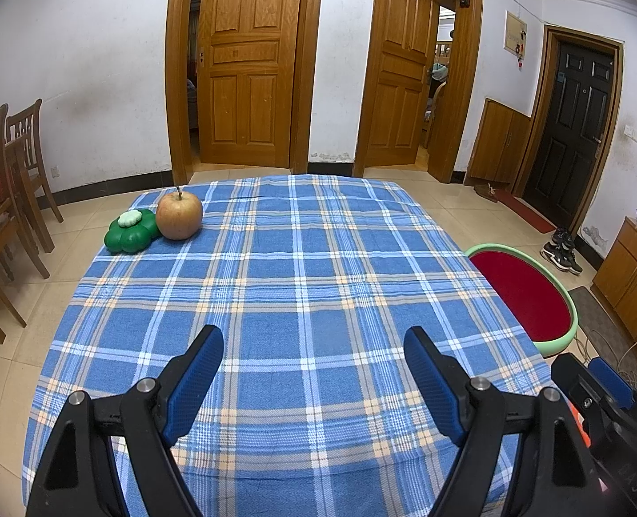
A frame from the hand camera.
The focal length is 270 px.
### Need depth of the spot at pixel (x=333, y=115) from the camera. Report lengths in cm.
The spot at pixel (x=333, y=115) sits 171.8 centimetres from the camera.

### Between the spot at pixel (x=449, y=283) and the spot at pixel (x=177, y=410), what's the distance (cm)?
The 3D distance between the spot at pixel (x=449, y=283) and the spot at pixel (x=177, y=410) comes to 33.6 centimetres.

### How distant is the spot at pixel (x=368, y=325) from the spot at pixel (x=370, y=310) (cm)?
distance from the spot at pixel (x=370, y=310) to the spot at pixel (x=368, y=325) is roughly 2.1 centimetres

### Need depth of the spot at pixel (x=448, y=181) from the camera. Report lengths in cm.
The distance from the camera to the spot at pixel (x=448, y=181) comes out to 227.0 centimetres.

